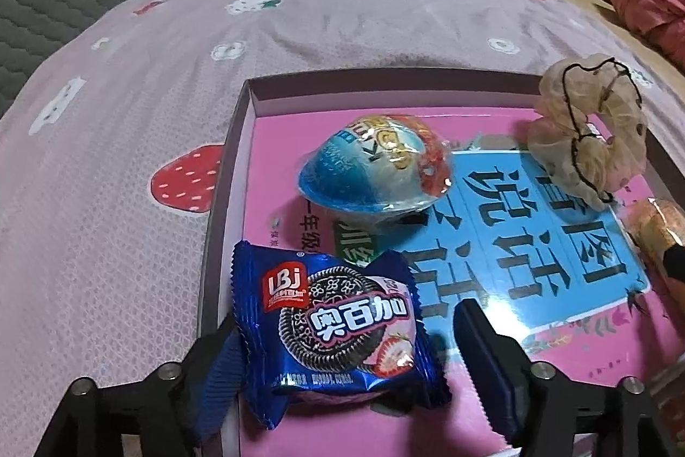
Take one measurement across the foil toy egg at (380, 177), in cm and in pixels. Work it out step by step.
Physical size ≈ 4.7 cm
Opposite edges: (339, 131), (413, 213)
Size in pixels = √((413 - 339)² + (213 - 131)²) = 110 px
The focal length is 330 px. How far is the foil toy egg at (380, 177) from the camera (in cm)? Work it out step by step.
Distance from the camera = focal length × physical size / size in pixels = 330 × 4.7 / 110 = 14.1 cm
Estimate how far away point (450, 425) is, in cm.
10.9
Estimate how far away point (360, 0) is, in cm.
36.3
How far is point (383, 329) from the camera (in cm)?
10.3
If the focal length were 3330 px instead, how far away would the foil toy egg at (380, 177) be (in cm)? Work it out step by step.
Distance from the camera = focal length × physical size / size in pixels = 3330 × 4.7 / 110 = 142.3 cm
